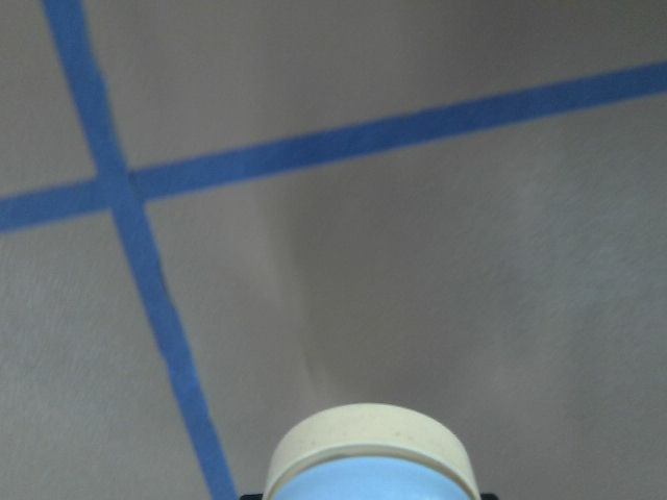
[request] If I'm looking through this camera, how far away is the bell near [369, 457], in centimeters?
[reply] 11.9 cm.
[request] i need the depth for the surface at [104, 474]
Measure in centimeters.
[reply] 19.8 cm.
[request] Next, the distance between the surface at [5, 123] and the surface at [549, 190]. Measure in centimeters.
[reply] 18.8 cm.
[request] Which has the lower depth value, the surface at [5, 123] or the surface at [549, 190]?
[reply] The surface at [5, 123].
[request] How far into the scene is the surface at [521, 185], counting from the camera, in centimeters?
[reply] 17.8 cm.
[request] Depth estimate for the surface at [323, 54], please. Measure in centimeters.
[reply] 15.8 cm.
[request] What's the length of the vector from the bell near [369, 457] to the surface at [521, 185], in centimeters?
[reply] 11.3 cm.
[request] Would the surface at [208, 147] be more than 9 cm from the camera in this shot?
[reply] Yep.
